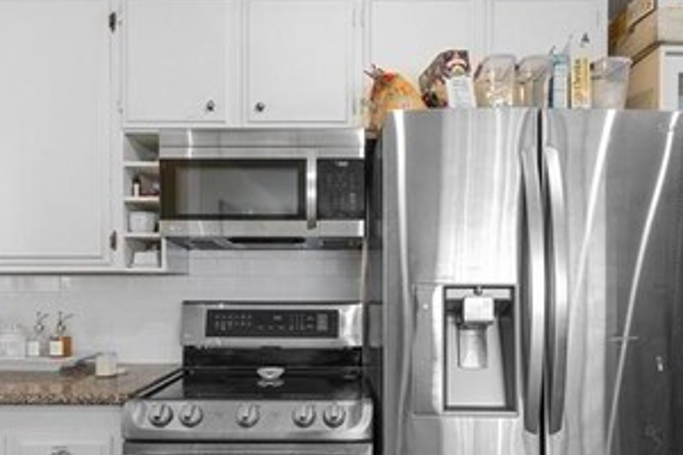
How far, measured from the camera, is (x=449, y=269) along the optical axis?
1.88 meters

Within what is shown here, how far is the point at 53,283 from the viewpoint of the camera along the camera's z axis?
2.75 metres

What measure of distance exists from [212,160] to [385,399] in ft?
3.41

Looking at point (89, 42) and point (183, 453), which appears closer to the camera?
point (183, 453)

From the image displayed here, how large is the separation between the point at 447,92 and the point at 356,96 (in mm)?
492

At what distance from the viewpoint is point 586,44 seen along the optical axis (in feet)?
8.03

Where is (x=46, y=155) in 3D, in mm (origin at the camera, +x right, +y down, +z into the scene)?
(-1110, -262, 2516)

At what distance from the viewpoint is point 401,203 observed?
192 centimetres

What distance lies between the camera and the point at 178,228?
2.31 metres

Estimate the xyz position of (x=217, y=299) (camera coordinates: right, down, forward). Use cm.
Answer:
(-51, 30, 271)

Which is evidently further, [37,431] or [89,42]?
[89,42]

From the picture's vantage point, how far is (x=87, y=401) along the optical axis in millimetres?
2008

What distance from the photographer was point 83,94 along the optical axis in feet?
8.30

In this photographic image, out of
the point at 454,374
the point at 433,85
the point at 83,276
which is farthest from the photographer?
the point at 83,276

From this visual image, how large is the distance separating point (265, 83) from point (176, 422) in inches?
50.5

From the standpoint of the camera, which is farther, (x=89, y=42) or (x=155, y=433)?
(x=89, y=42)

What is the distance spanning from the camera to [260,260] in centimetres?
274

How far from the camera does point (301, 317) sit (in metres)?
2.55

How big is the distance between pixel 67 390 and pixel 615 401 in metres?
1.66

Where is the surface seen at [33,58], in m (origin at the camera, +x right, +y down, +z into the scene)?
(-1.16, -0.63, 2.54)

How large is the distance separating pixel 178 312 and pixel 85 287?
404 mm

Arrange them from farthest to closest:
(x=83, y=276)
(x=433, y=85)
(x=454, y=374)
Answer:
(x=83, y=276), (x=433, y=85), (x=454, y=374)

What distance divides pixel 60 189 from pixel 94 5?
2.31 ft
